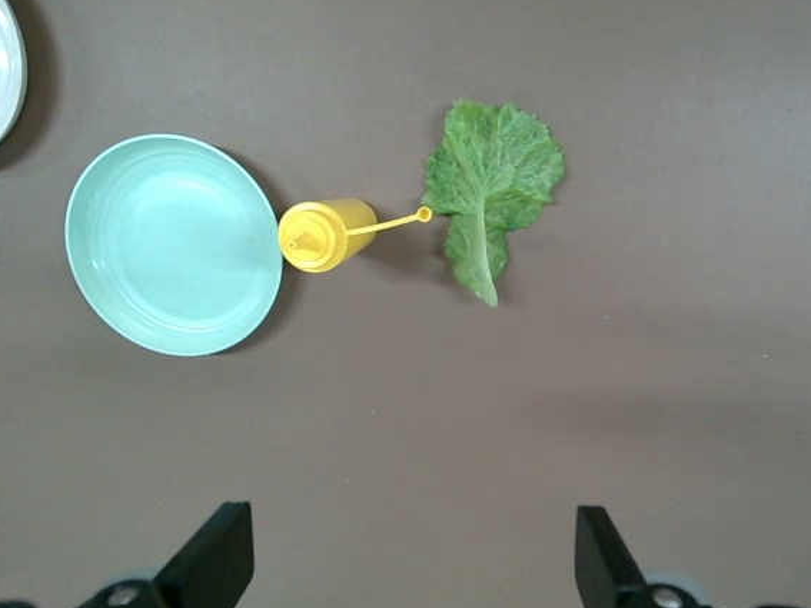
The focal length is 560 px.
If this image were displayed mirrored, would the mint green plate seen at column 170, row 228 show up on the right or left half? Right.
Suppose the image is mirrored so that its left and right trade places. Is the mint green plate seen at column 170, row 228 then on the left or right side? Right.
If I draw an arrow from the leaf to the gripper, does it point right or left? Left.
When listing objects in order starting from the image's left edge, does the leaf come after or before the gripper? After.
